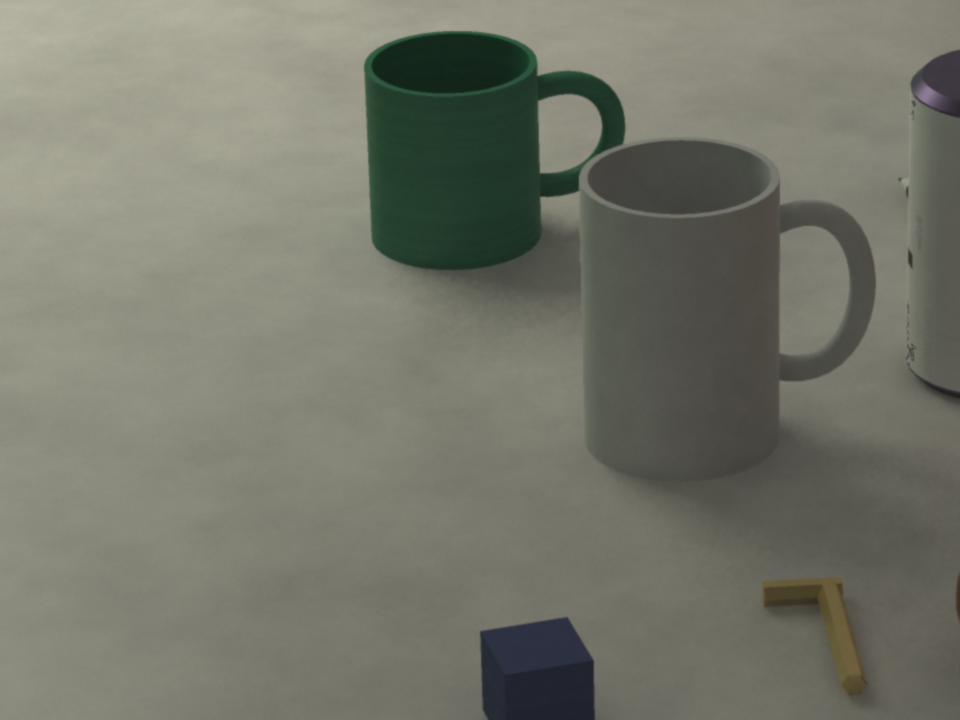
Input: does the hex key at 832,619 exceed 2.1 meters in distance from the camera
Answer in JSON.
Output: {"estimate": false}
Input: Estimate, in the real 3D scene, the distance from the spot at 71,596 to the cube at 536,672. Measure in meters. Answer in JSON.
Output: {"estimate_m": 0.20}
Input: What margin of depth does the mug at 465,147 have over the cube at 536,672? Measure in meters. Answer in JSON.
Output: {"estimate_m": 0.33}
